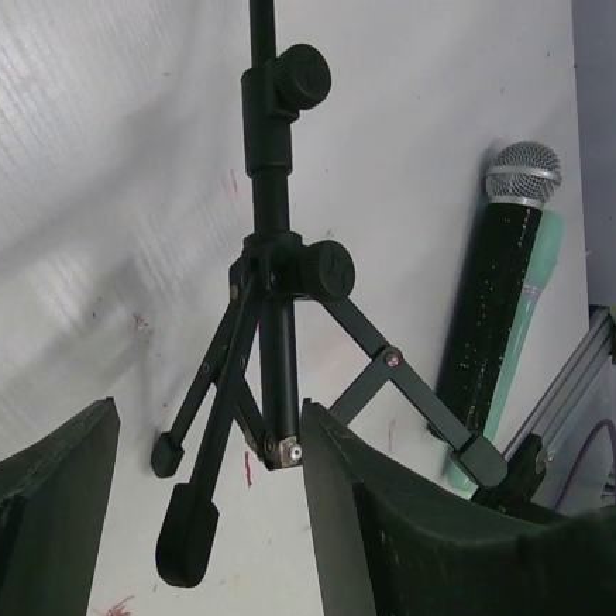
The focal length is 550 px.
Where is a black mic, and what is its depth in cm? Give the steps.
Position in the image: (525, 172)
Edges: (464, 274), (520, 292)
Size in pixels = sqrt((520 - 464)**2 + (292 - 274)**2) = 59 px
True size ~ 4.3 cm
Depth = focal length * true size / size in pixels = 550 * 4.3 / 59 = 40.1 cm
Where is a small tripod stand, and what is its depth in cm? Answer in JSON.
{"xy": [279, 271], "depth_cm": 19.5}
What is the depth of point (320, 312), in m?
0.336
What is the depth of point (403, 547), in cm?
6.3
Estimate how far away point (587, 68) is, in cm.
50.9
